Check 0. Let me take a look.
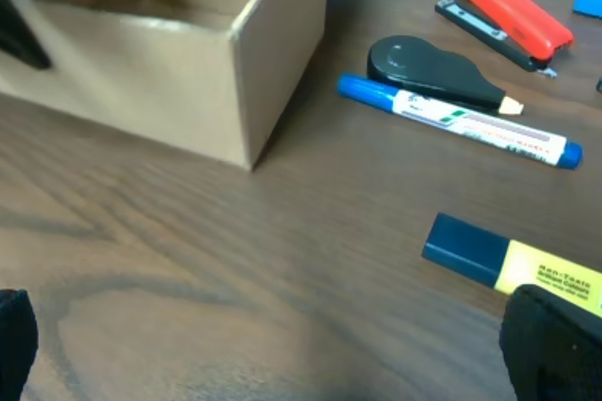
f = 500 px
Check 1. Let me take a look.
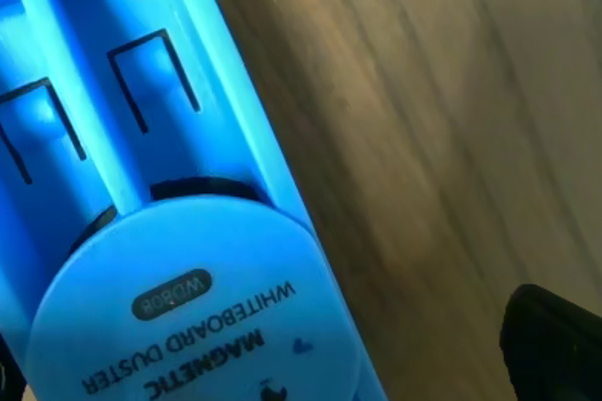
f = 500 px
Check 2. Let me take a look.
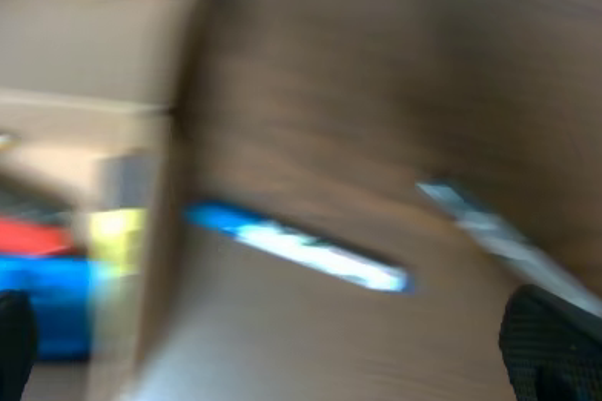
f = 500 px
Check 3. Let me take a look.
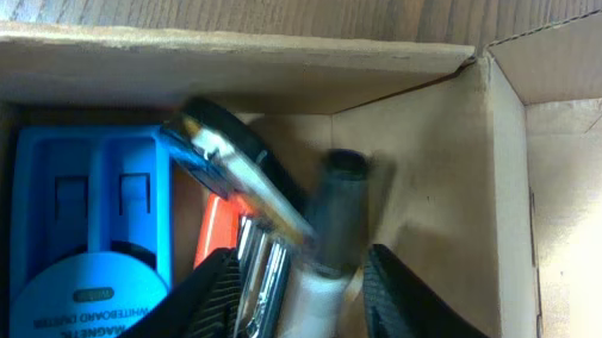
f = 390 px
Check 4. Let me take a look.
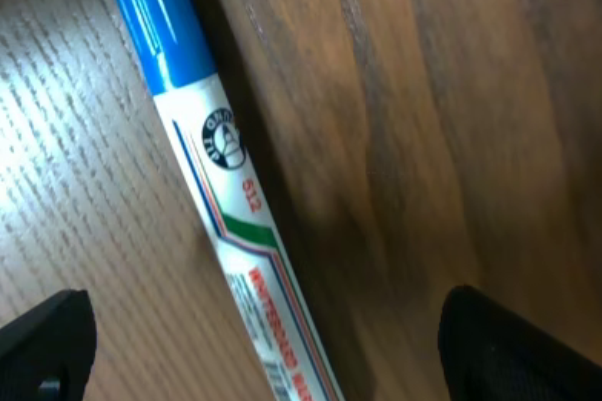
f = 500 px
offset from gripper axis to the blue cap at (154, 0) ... left 22 millimetres, then up 55 millimetres
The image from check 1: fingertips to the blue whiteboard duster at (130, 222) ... 35 millimetres
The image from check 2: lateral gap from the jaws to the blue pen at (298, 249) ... right 21 millimetres
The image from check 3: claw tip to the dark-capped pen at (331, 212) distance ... 37 millimetres
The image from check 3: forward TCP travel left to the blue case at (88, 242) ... 35 millimetres
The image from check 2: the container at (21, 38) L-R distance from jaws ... left 136 millimetres
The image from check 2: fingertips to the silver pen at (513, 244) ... 277 millimetres
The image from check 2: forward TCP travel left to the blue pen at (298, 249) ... 184 millimetres
